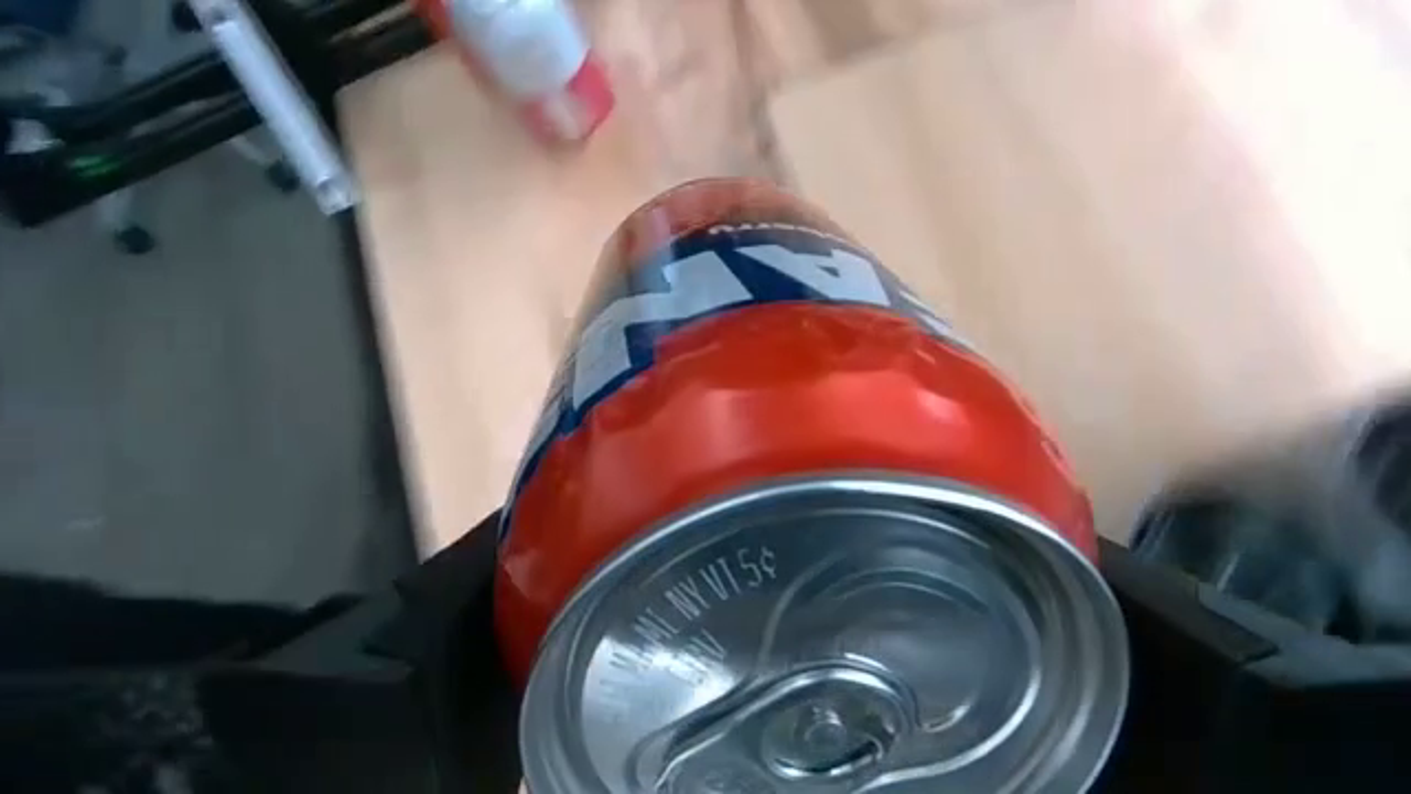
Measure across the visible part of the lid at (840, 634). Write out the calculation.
Real span: about 5.3 cm
Edge pixels: (550, 634), (1123, 634)
Apparent span = 1123 - 550 = 573 px
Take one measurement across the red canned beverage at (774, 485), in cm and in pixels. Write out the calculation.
Real span: about 5.7 cm
Edge pixels: (511, 486), (1074, 484)
Apparent span = sqrt((1074 - 511)^2 + (486 - 484)^2) = 563 px
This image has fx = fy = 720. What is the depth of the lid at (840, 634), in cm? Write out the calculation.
Distance = focal length * real span / apparent span = 720 * 5.3 / 573 = 6.7 cm
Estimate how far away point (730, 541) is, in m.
0.07
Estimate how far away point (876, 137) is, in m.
0.40
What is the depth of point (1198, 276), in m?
0.35
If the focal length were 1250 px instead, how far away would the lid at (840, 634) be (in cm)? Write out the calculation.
Distance = focal length * real span / apparent span = 1250 * 5.3 / 573 = 11.6 cm
